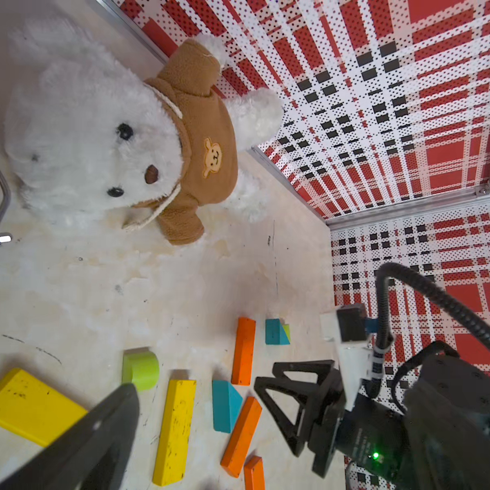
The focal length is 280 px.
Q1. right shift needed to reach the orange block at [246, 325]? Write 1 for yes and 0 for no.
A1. 0

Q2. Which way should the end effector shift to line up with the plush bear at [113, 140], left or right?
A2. Left.

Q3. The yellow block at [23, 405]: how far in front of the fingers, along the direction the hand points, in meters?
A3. 0.060 m.

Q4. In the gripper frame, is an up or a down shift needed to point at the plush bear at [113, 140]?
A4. Up.

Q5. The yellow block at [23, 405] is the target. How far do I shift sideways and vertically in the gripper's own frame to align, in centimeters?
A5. Left: 17.1 cm, down: 9.2 cm.

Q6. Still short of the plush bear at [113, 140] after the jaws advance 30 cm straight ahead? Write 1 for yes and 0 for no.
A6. 0

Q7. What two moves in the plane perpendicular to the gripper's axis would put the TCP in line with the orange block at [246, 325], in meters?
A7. Left: 0.037 m, down: 0.210 m.

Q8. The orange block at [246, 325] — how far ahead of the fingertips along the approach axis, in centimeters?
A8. 26.2 cm.

